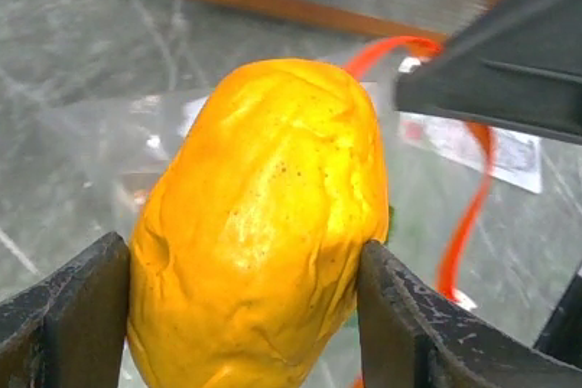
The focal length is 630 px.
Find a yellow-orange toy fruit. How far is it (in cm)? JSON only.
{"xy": [266, 206], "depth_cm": 12.8}
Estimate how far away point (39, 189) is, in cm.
44.6
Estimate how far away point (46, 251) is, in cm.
43.2
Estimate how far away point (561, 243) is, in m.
0.63
